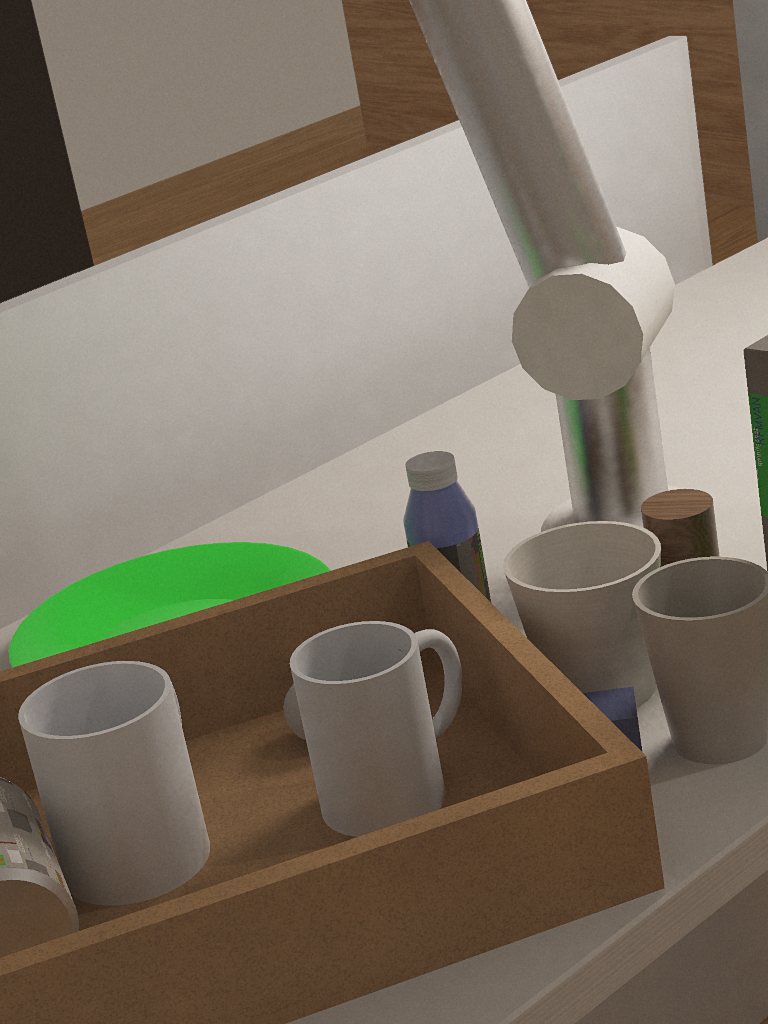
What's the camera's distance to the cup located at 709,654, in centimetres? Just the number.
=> 107.1
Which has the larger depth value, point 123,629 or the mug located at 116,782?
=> point 123,629
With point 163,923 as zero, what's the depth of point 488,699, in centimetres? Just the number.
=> 24.2
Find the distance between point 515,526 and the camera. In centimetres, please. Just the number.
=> 142.9
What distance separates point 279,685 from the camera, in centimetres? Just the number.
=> 123.3
